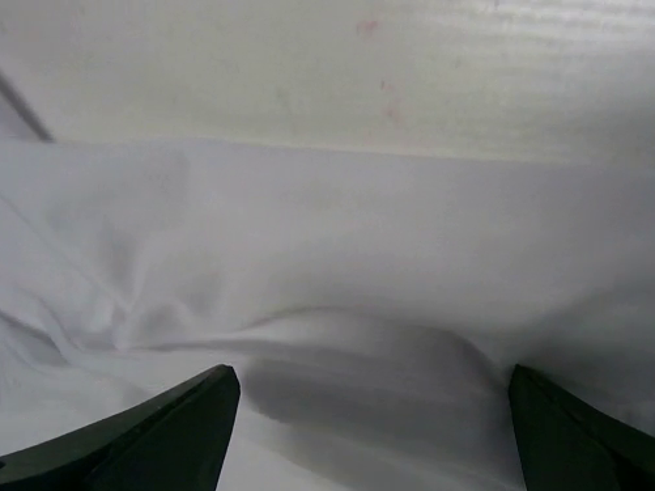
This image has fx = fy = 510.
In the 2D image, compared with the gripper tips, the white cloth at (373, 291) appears higher.
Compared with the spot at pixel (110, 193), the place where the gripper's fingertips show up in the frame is lower.
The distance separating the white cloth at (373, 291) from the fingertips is 27 millimeters.
